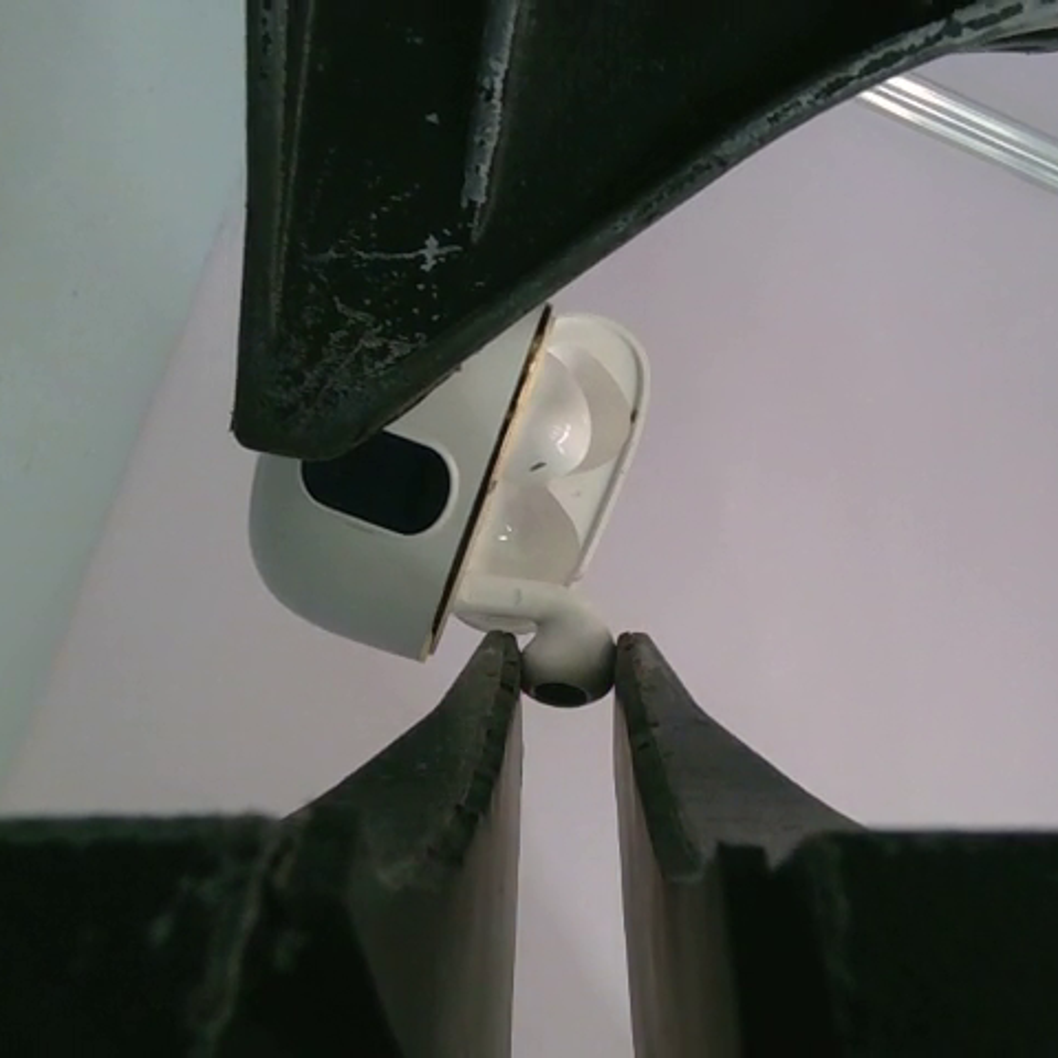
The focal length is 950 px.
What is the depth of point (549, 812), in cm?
74.9
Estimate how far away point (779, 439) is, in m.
0.83
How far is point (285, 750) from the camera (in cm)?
71.9
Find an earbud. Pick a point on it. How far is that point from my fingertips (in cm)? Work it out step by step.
Where the fingertips would meet: pixel (565, 645), depth ≈ 14.9 cm
Earbud: pixel (571, 644), depth ≈ 14.0 cm
Ahead = object depth - fingertip depth = 14.0 - 14.9 = -0.9 cm
Right of the fingertips ≈ 0.1 cm
Down from the fingertips ≈ -0.1 cm
Total distance = sqrt(ahead^2 + right^2 + down^2) = sqrt((-0.9)^2 + 0.1^2 + (-0.1)^2) = 0.9 cm
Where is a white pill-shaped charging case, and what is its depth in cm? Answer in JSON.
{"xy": [422, 530], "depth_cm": 12.2}
